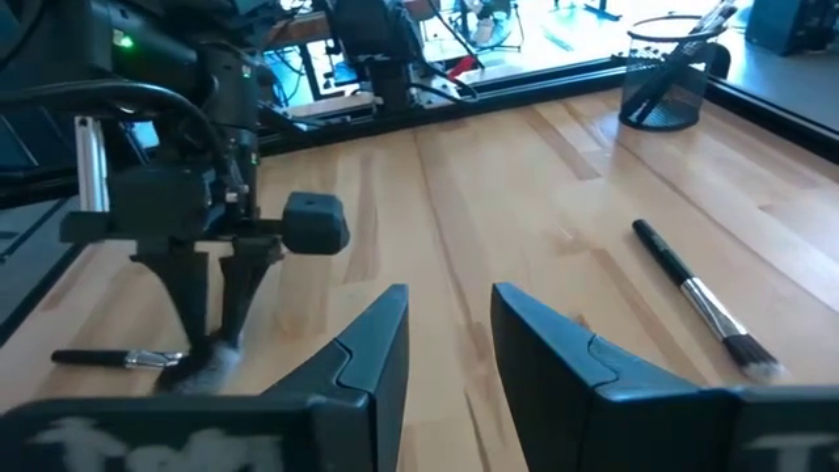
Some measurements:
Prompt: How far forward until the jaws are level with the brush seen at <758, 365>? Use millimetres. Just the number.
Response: 94

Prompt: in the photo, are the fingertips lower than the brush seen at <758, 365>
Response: no

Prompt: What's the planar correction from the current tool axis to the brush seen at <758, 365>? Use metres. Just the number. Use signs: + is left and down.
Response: (-0.175, 0.092)

